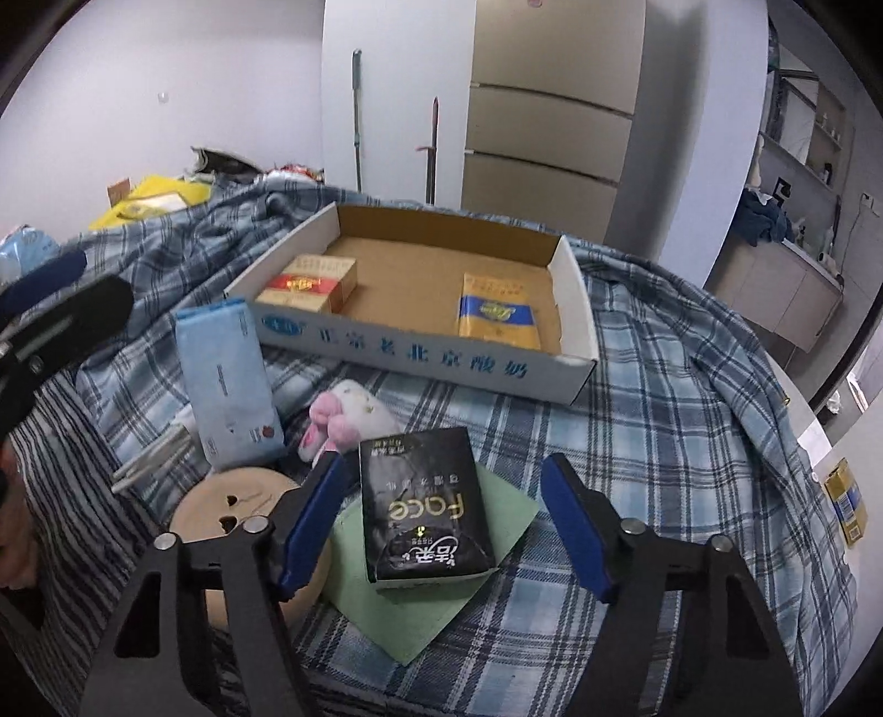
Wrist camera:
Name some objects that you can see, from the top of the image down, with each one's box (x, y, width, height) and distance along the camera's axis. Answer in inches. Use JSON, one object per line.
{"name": "shallow cardboard box", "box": [226, 204, 372, 200], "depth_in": 9.9}
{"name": "beige red small box", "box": [257, 254, 100, 59], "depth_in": 9.1}
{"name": "yellow blue small box", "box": [459, 274, 81, 76], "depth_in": 9.2}
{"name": "light blue tissue pack", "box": [175, 299, 110, 171], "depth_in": 5.4}
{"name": "pink white plush toy", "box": [298, 379, 104, 86], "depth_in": 6.1}
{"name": "black tissue pack", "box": [359, 427, 137, 162], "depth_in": 4.6}
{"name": "green paper sheet", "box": [323, 465, 216, 200], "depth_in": 4.3}
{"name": "round wooden disc", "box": [170, 468, 161, 162], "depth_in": 4.7}

